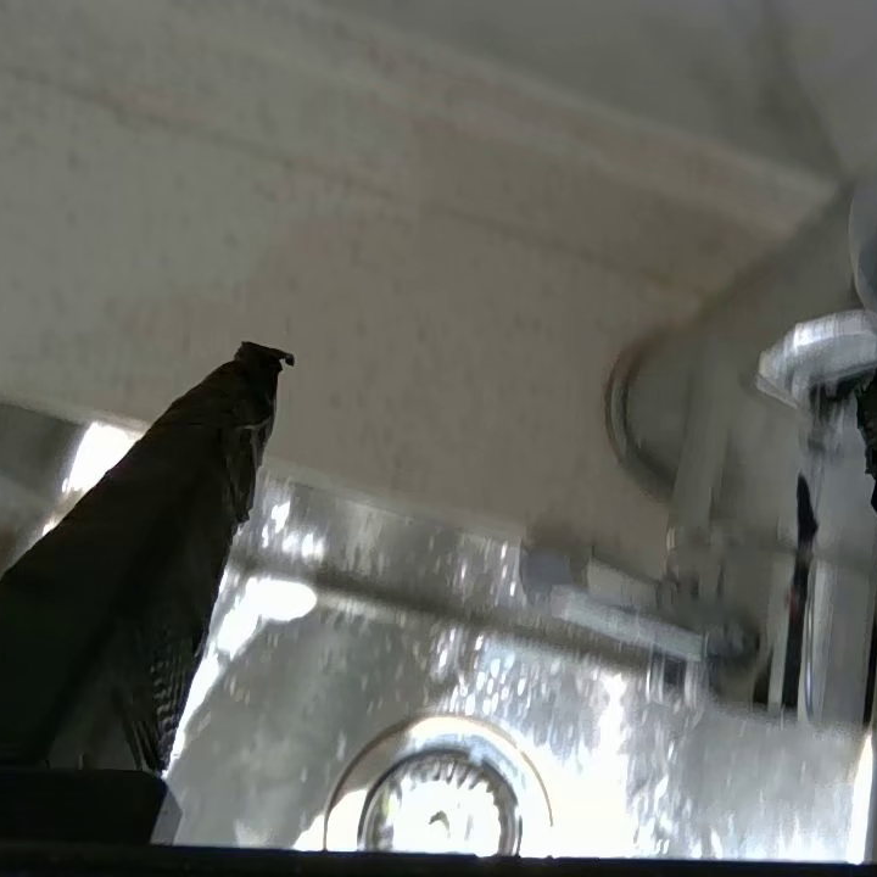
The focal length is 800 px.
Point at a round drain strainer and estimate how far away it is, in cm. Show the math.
Location: (442, 799)
Endpoints: (366, 799), (516, 804)
Span in the image = sqrt((516 - 366)^2 + (804 - 799)^2) = 150 px
Physical span ≈ 7.3 cm
Depth = focal length * physical span / span in the image = 800 * 7.3 / 150 = 38.9 cm
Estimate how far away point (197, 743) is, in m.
0.373
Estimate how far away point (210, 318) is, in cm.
21.0
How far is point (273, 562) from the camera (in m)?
0.394
